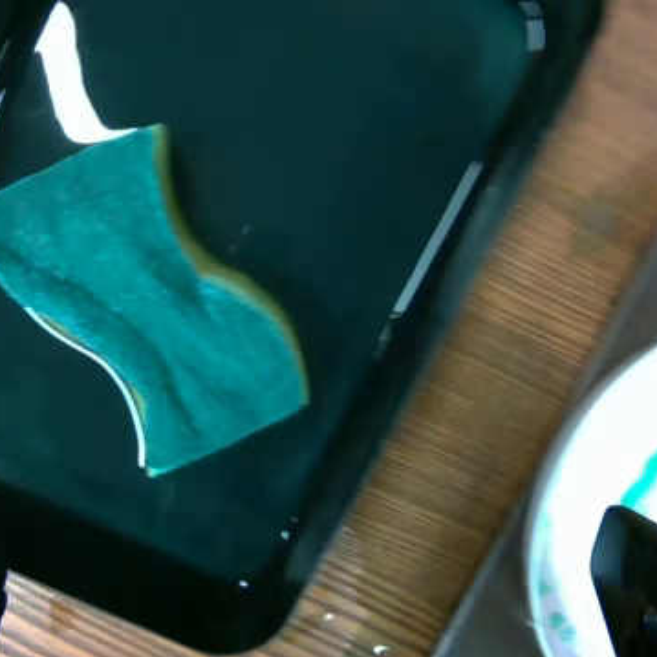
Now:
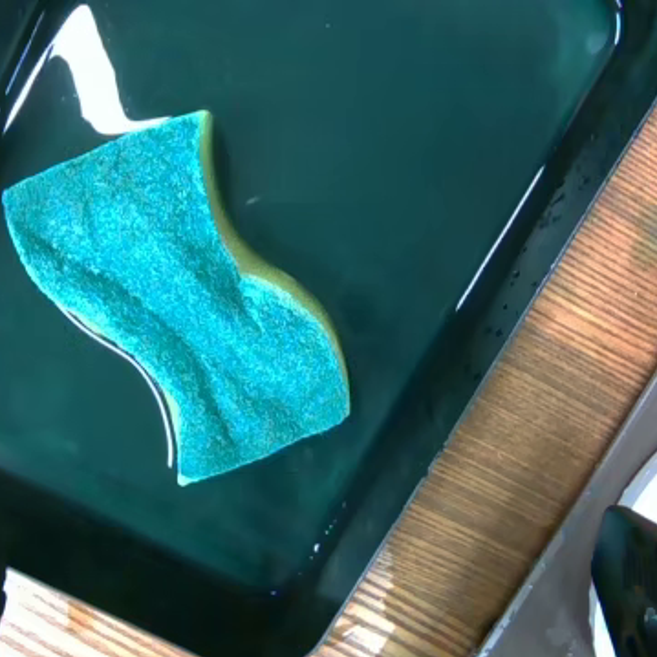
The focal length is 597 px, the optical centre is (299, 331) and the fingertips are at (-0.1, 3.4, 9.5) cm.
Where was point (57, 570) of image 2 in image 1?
[34, 563]
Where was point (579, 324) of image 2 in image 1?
[523, 311]
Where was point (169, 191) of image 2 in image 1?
[127, 199]
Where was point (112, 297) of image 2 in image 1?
[78, 299]
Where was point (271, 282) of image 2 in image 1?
[227, 281]
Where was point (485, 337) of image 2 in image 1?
[431, 323]
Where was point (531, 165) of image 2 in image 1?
[465, 163]
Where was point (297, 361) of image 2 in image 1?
[254, 353]
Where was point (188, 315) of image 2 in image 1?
[150, 314]
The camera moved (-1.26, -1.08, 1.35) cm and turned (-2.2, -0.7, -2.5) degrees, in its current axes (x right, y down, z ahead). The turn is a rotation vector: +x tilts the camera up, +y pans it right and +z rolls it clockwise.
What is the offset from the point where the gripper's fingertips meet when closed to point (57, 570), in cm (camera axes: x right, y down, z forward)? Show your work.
In image 1: (34, 563)
Lens distortion: small
With the camera's turn undone = (34, 563) rotated by (2.2, 0.7, 2.5) degrees = (37, 525)
Shift in y = 525 - 570 = -45 px
Pixels from centre = 525 - 331 = 194 px
Depth = (focal length * move down - pixels from centre * move ahead) / shift = (597 * (-1.08) - 194 * 1.35) / (-45) = (-644.76 - 261.9) / (-45) = -906.66 / (-45) = 20.1 cm
Right of the camera: about -8.3 cm
Down from the camera: about 8.2 cm
Offset = (right, down, depth) - fingertips = (-8.3, 8.2, 20.1) - (-0.1, 3.4, 9.5) = (-8.2, 4.8, 10.6) cm
Between the fingers? no
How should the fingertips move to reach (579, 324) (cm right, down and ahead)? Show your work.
In image 1: (523, 311)
Lens distortion: small
With the camera's turn undone = (523, 311) rotated by (2.2, 0.7, 2.5) degrees = (533, 298)
Shift in x = 533 - 579 = -46 px
Pixels from centre = 533 - 299 = 234 px
Depth = (focal length * move right - pixels from centre * move ahead) / shift = (597 * (-1.26) - 234 * 1.35) / (-46) = (-752.22 - 315.9) / (-46) = -1068.12 / (-46) = 23.2 cm
Right of the camera = (x - centre x) * depth / focal length = (579 - 299) * 23.2 / 597 = 10.9 cm
Down from the camera = (y - centre y) * depth / focal length = (324 - 331) * 23.2 / 597 = -0.3 cm
Offset = (right, down, depth) - fingertips = (10.9, -0.3, 23.2) - (-0.1, 3.4, 9.5) = (11.0, -3.7, 13.7) cm
Between the fingers? no
